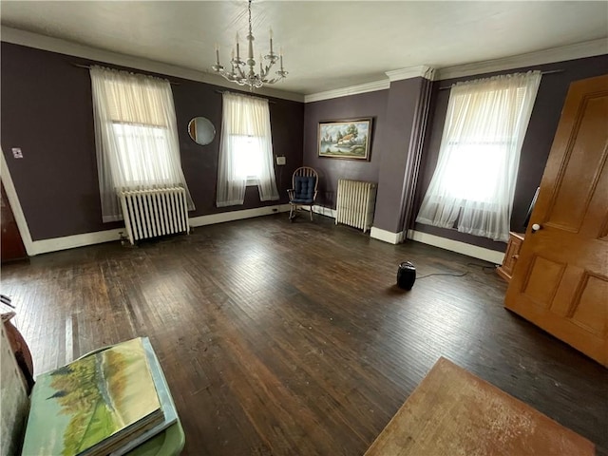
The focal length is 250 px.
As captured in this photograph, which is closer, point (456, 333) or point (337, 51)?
point (456, 333)

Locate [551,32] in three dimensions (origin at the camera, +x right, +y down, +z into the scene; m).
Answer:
(2.25, -1.78, 2.29)

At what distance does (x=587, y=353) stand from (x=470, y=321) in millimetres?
740

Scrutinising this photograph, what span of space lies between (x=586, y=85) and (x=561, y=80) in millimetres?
1267

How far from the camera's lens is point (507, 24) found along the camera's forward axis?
217 centimetres

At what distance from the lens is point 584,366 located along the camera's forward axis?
183 centimetres

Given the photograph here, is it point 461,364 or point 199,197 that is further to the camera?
point 199,197

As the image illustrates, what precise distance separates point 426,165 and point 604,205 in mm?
2320

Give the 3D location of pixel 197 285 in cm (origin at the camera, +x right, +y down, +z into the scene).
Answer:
(-115, 62, 272)

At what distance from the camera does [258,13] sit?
214 cm

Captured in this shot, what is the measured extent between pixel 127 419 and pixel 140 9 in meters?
2.96

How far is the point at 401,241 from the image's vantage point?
4.16m

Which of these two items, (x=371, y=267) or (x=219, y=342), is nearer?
(x=219, y=342)

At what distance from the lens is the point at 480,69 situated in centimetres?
320

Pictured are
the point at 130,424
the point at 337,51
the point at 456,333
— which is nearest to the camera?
the point at 130,424

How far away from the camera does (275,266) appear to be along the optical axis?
3209 mm

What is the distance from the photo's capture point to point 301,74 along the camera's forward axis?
3.91 m

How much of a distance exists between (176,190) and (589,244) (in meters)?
4.65

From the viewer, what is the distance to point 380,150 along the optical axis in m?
4.32

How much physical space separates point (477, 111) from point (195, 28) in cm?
341

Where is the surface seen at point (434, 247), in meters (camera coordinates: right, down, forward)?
(2.05, 0.31, 3.96)

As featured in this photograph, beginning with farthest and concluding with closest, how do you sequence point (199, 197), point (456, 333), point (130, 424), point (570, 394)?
point (199, 197), point (456, 333), point (570, 394), point (130, 424)

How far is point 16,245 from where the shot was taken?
10.1ft
